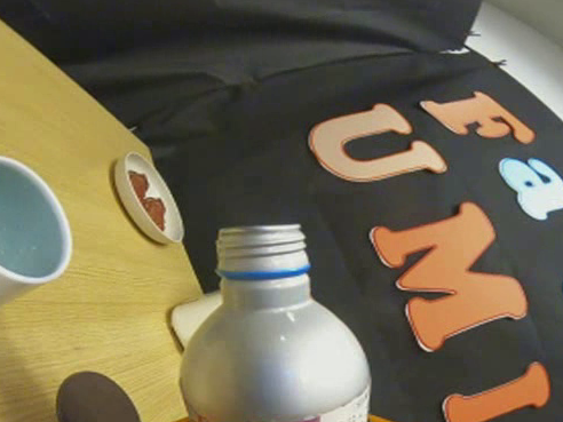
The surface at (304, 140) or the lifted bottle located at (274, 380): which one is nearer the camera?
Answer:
lifted bottle located at (274, 380)
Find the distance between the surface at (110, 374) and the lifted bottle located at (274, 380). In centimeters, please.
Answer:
26.8
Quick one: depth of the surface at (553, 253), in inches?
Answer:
30.5
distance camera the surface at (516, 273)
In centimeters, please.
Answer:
76.5
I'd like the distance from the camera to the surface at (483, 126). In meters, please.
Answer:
0.928
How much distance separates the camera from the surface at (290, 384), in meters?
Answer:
0.090
